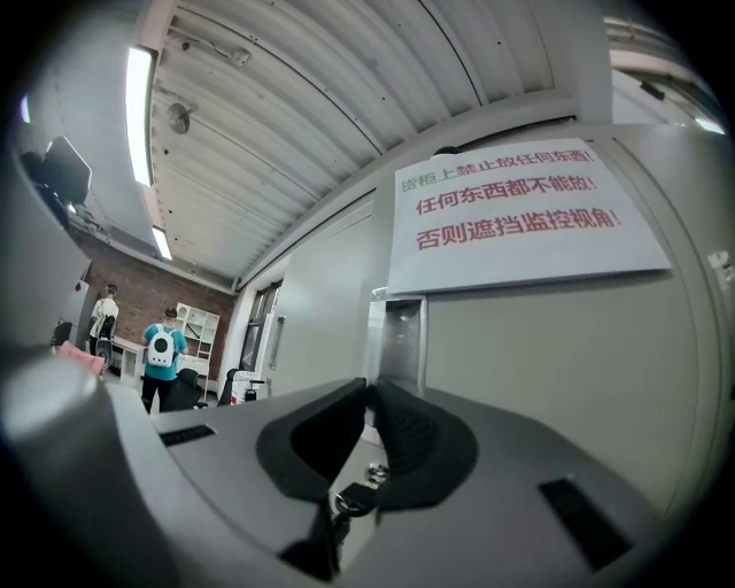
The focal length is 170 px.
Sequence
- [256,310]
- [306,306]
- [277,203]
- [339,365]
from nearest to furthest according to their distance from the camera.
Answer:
[339,365] → [306,306] → [277,203] → [256,310]

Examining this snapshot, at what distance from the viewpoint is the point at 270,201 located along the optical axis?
4.938ft

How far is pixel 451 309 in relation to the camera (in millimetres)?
124

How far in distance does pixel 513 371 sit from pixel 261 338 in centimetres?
321.4

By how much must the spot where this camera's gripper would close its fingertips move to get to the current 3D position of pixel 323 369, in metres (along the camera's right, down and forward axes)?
(-0.051, 0.038, 0.092)

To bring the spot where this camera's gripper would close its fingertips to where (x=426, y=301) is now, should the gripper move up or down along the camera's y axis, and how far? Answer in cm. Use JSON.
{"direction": "up", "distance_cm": 4.8}

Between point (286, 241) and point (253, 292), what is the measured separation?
2250 mm

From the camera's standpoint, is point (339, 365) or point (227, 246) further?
point (227, 246)

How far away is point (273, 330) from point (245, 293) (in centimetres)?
379.3

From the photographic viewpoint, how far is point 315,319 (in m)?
0.244

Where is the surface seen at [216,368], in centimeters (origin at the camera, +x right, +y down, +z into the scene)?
(-362.7, 173.1, 309.4)

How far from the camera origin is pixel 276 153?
3.365 ft

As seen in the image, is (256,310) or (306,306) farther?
(256,310)

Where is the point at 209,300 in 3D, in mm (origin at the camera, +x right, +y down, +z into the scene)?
(-3851, 141, 3262)

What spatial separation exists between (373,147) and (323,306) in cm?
129.1

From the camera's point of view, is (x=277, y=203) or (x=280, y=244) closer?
(x=277, y=203)

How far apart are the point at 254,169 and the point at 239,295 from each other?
3.420m

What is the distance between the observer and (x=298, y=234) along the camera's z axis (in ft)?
5.639

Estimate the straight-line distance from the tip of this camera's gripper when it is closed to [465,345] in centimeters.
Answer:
7.8

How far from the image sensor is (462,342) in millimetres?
116

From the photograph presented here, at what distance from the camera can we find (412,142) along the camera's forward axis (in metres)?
0.865

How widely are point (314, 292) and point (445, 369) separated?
0.222 metres

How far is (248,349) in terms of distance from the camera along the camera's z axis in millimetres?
2914

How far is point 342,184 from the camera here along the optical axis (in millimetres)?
1275

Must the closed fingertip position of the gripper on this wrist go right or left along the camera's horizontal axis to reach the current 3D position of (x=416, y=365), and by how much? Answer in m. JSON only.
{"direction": "right", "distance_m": 0.041}

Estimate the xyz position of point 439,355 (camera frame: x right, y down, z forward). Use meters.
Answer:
(0.051, 0.045, 0.121)

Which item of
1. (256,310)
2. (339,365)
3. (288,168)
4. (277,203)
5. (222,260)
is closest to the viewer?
(339,365)
